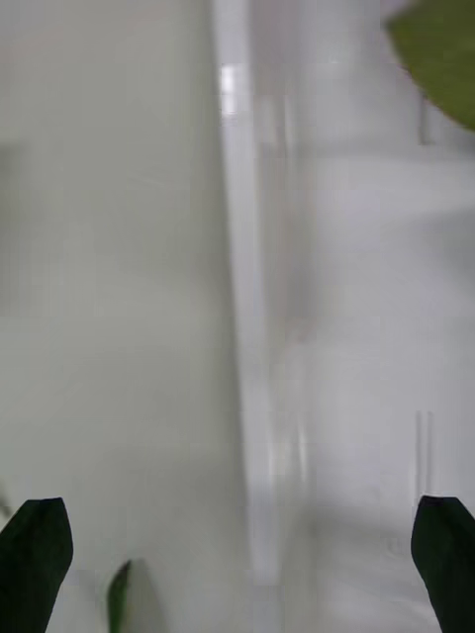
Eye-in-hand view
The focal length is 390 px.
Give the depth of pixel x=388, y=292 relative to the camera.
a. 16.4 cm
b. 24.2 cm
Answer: a. 16.4 cm
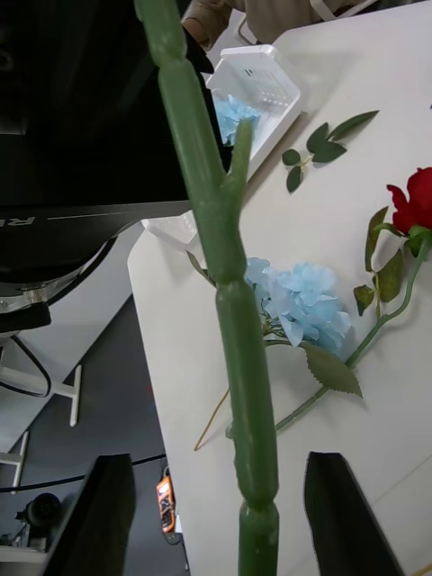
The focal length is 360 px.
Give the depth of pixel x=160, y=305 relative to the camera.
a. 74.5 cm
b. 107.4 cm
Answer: a. 74.5 cm
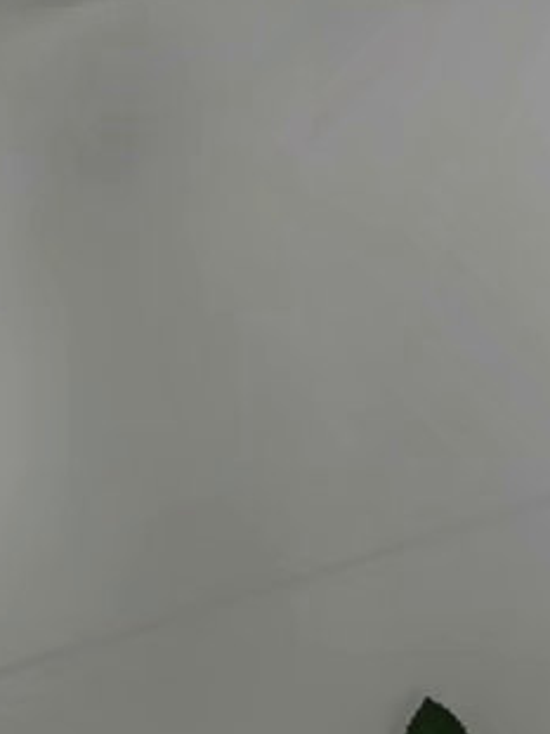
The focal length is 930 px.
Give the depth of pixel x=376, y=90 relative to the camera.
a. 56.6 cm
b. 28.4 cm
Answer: a. 56.6 cm
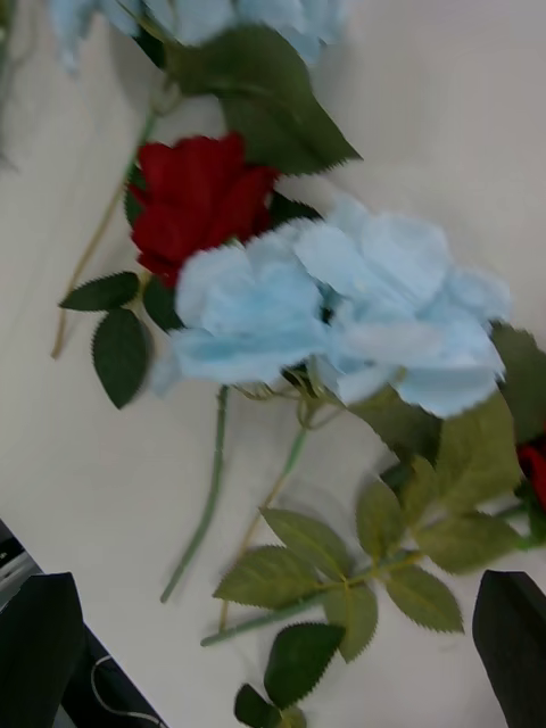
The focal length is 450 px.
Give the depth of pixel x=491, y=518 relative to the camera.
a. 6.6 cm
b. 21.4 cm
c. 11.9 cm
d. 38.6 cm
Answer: b. 21.4 cm
